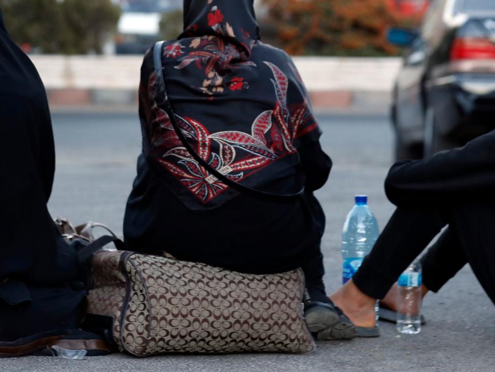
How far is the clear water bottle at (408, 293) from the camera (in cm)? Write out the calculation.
Opposite edges: (413, 262), (412, 334)
True size: about 26.2 cm
Size in the image = sqrt((413 - 412)^2 + (334 - 262)^2) = 72 px
Focal length: about 1240 px
Depth = focal length * true size / size in the image = 1240 * 26.2 / 72 = 451.2 cm
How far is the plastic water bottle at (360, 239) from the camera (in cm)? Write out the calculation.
Opposite edges: (356, 195), (351, 277)
True size: about 32.1 cm
Size in the image = sqrt((356 - 351)^2 + (277 - 195)^2) = 82 px
Depth = focal length * true size / size in the image = 1240 * 32.1 / 82 = 485.4 cm
